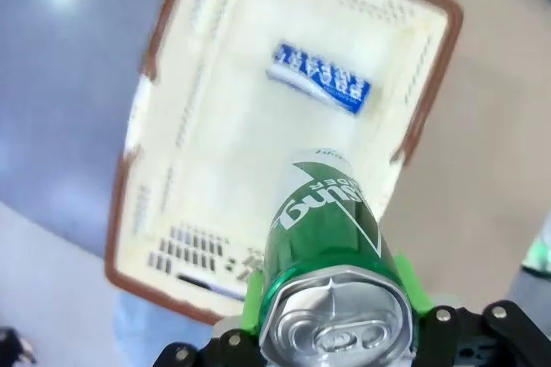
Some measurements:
At full length, the blue can at x=321, y=78 measures close to 0.127 m.
The distance from the camera to the Shopping basket is 0.290 m.
The blue can at x=321, y=78 and the green can at x=331, y=255 are 0.360 m apart.
Seen from the camera, the blue can at x=321, y=78 lies at a depth of 0.436 m.
